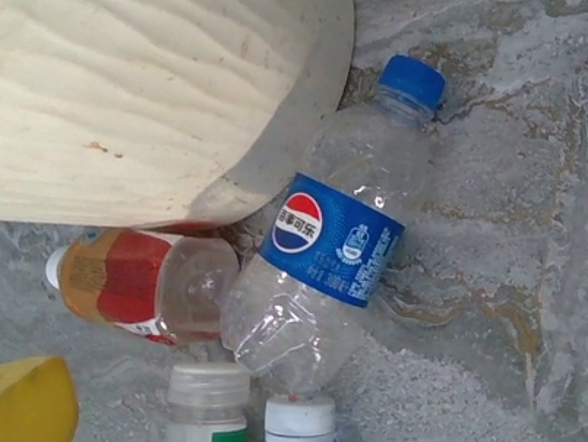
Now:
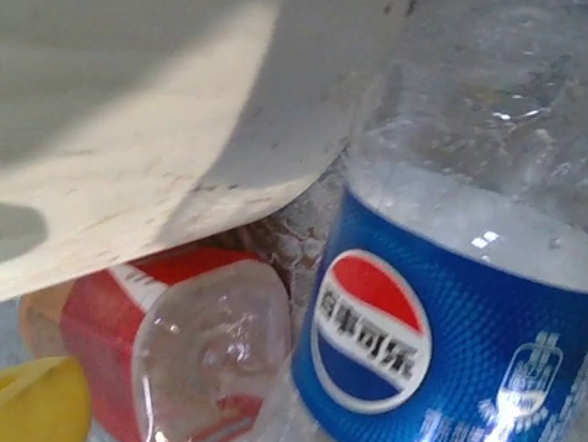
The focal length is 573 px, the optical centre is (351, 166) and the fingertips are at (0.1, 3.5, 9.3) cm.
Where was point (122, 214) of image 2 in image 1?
[192, 176]
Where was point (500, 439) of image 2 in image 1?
[342, 267]
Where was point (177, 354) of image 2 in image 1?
[181, 274]
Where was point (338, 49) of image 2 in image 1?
[297, 128]
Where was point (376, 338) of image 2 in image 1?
[301, 224]
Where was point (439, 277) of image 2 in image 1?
[328, 199]
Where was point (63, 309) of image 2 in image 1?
[111, 247]
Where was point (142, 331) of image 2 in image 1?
[169, 253]
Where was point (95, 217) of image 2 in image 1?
[184, 173]
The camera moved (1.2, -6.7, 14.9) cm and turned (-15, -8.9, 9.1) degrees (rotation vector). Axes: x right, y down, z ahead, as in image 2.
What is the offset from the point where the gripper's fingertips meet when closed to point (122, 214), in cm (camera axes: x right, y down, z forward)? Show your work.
Match in image 1: (192, 176)
Lens distortion: small
Corrected for the turn = (192, 176) rotated by (15, 8.9, -9.1) degrees = (274, 44)
Parallax in y = 44 - 214 = -170 px
Pixels from centre = 44 - 166 = -122 px
Depth = (focal length * move down - pixels from centre * move ahead) / parallax = (573 * (-6.7) - (-122) * 14.9) / (-170) = (-3839.1 - (-1817.8)) / (-170) = -2021.3 / (-170) = 11.9 cm
Right of the camera = (x - centre x) * depth / focal length = (122 - 351) * 11.9 / 573 = -4.8 cm
Down from the camera = (y - centre y) * depth / focal length = (214 - 166) * 11.9 / 573 = 1.0 cm
From the fingertips = (right, down, depth) - fingertips = (-4.8, 1.0, 11.9) - (0.1, 3.5, 9.3) = (-4.9, -2.5, 2.6) cm
Between the fingers? no
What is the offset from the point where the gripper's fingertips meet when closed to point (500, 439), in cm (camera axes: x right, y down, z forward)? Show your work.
Match in image 1: (342, 267)
Lens distortion: small
Corrected for the turn = (342, 267) rotated by (15, 8.9, -9.1) degrees = (435, 109)
Parallax in y = 109 - 439 = -330 px
Pixels from centre = 109 - 166 = -57 px
Depth = (focal length * move down - pixels from centre * move ahead) / parallax = (573 * (-6.7) - (-57) * 14.9) / (-330) = (-3839.1 - (-849.3)) / (-330) = -2989.8 / (-330) = 9.1 cm
Right of the camera = (x - centre x) * depth / focal length = (500 - 351) * 9.1 / 573 = 2.4 cm
Down from the camera = (y - centre y) * depth / focal length = (439 - 166) * 9.1 / 573 = 4.3 cm
From the fingertips = (right, down, depth) - fingertips = (2.4, 4.3, 9.1) - (0.1, 3.5, 9.3) = (2.3, 0.8, -0.2) cm
Between the fingers? maybe
